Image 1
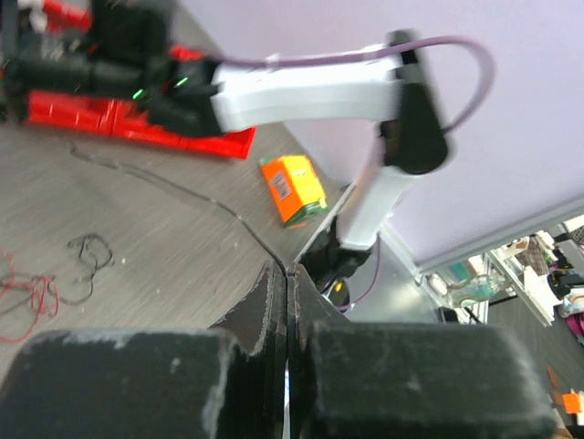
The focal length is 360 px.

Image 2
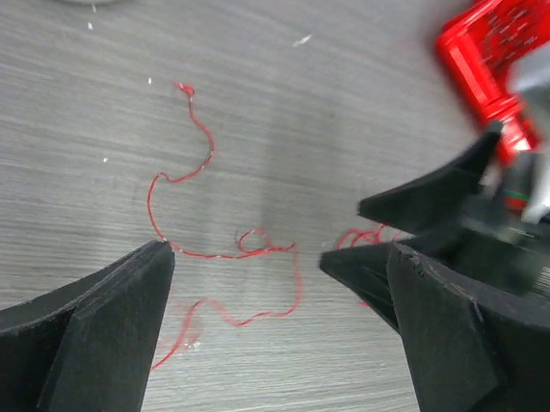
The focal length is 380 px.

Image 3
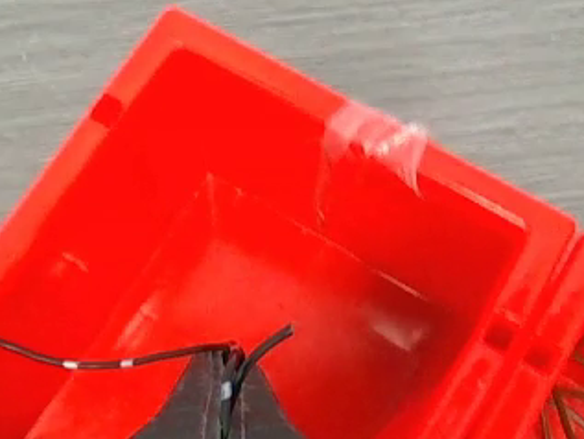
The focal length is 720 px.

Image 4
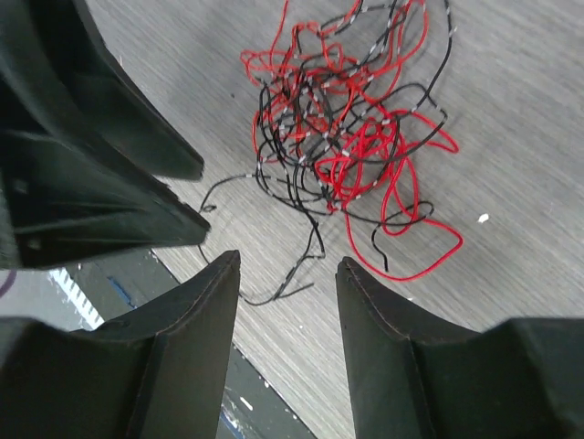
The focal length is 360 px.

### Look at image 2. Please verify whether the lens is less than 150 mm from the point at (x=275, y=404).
No.

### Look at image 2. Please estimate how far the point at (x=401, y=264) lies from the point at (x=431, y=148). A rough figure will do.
355 mm.

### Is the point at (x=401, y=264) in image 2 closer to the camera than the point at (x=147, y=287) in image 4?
Yes.

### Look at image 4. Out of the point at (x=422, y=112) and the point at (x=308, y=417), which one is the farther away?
The point at (x=308, y=417).

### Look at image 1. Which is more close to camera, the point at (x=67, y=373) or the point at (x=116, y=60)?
The point at (x=67, y=373).

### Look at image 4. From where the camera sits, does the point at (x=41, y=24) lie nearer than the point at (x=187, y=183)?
Yes.

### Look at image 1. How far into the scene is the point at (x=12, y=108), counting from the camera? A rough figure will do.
315 mm.

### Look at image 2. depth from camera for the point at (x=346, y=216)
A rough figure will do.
380 mm.

